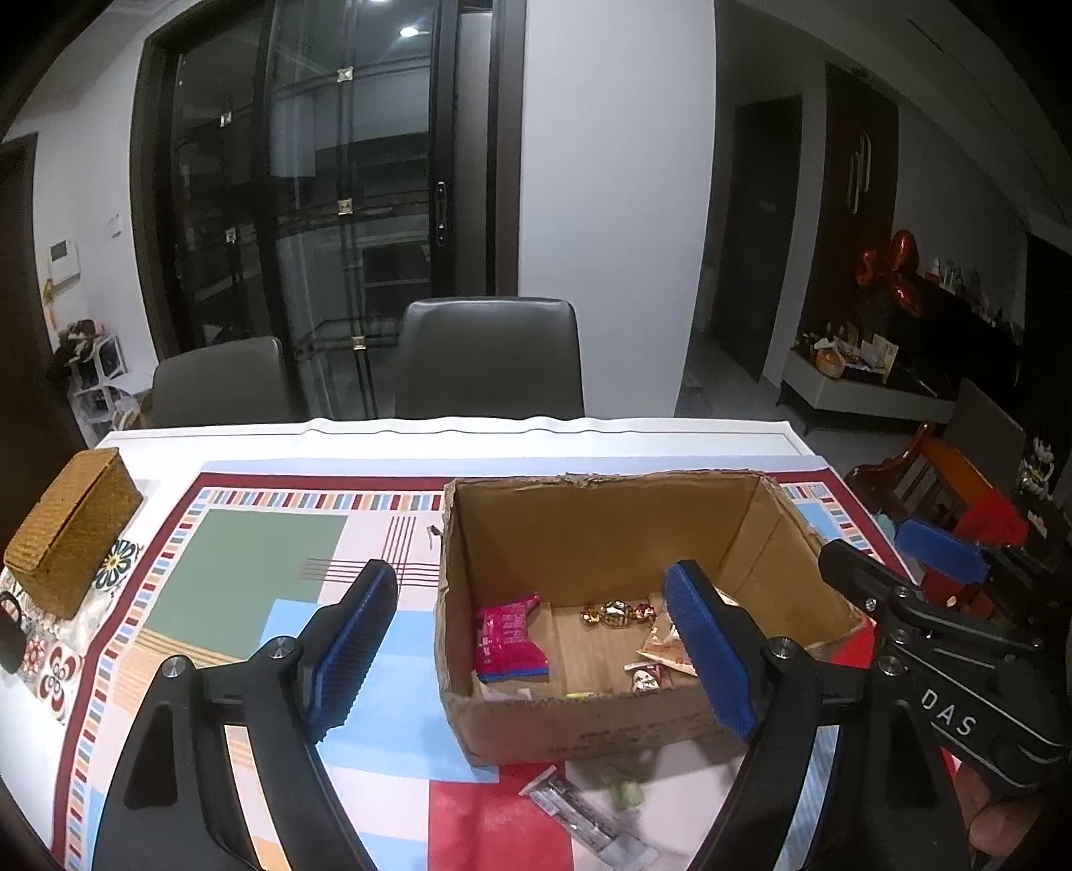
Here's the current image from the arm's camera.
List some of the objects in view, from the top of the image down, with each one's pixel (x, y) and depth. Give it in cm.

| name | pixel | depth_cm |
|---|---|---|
| black leather chair | [509, 358] | 82.2 |
| black leather chair | [245, 381] | 64.3 |
| cardboard box | [577, 542] | 29.5 |
| gold wrapped candy | [612, 614] | 32.8 |
| clear plastic packet | [663, 646] | 28.6 |
| pink snack packet | [505, 650] | 27.6 |

